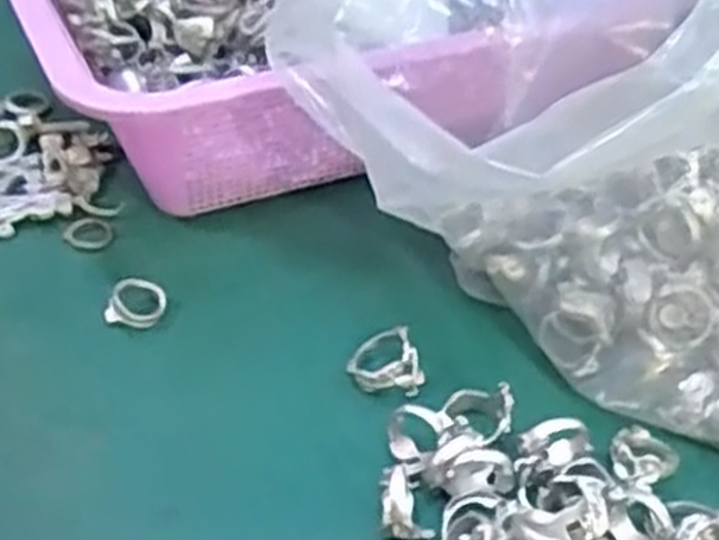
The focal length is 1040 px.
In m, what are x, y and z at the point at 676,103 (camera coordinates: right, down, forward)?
(0.089, -0.047, 0.287)

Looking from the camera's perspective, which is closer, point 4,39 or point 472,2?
point 472,2

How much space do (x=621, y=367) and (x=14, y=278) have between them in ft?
0.816

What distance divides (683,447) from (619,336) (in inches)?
1.89

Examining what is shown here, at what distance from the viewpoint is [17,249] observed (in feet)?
1.509

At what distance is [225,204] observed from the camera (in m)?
0.478

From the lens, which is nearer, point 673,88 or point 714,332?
point 673,88

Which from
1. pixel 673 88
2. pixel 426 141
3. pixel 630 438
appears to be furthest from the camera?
pixel 630 438

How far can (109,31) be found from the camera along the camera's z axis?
1.653 feet

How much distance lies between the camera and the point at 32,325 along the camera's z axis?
16.76 inches

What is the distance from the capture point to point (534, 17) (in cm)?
43.5

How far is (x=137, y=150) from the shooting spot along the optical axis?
428mm

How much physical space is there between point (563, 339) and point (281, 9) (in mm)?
163

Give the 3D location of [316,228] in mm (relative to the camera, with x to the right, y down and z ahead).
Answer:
(-19, -18, 476)

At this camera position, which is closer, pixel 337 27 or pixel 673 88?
pixel 673 88

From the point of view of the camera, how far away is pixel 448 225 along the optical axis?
413 mm

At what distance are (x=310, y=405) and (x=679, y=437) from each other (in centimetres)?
14.0

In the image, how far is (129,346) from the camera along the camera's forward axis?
0.421 meters

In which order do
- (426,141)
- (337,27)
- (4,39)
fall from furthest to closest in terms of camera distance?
1. (4,39)
2. (337,27)
3. (426,141)

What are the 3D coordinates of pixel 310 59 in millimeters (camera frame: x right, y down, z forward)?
(-17, -79, 405)

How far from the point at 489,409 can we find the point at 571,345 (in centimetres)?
4.5

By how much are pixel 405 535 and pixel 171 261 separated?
0.174 metres

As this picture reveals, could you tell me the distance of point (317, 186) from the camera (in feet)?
1.611
